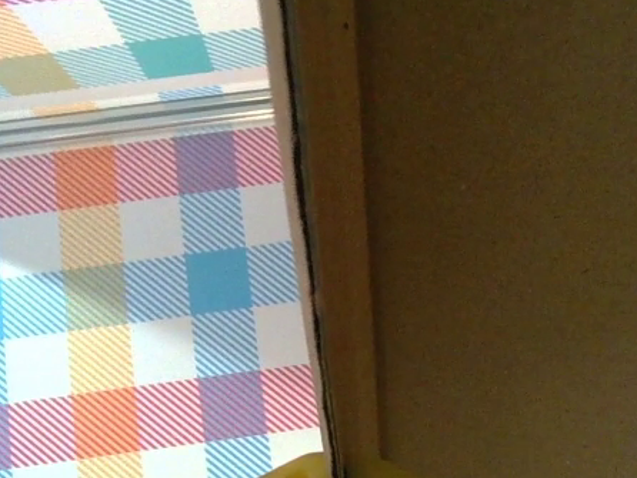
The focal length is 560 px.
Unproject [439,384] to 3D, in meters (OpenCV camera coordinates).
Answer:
(0.027, 0.032, 0.121)

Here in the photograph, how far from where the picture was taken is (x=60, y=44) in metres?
0.65

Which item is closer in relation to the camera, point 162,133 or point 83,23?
point 83,23

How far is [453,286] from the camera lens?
11.2cm

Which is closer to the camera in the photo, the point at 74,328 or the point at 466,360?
the point at 466,360

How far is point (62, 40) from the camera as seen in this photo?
25.33 inches

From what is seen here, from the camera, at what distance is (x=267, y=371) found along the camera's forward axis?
0.77 m

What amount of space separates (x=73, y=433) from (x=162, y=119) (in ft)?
1.49

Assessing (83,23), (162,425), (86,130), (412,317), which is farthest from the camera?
(86,130)

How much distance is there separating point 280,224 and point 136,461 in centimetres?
38.1

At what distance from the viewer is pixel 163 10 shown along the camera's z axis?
61.5 cm

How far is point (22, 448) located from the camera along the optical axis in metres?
0.75

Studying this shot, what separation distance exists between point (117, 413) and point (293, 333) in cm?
26.4

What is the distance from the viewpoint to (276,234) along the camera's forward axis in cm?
80.8

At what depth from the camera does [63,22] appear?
613 mm

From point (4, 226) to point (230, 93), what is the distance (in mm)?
375

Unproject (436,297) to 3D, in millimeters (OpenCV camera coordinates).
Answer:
(24, 12, 113)

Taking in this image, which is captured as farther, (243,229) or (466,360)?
(243,229)

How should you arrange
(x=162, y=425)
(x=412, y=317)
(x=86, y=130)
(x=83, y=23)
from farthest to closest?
(x=86, y=130), (x=162, y=425), (x=83, y=23), (x=412, y=317)

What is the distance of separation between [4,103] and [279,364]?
50.5 cm

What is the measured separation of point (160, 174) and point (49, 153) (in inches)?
6.55

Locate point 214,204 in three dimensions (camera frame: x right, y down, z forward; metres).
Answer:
(-0.148, -0.048, 0.816)

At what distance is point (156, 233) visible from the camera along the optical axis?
0.81 metres
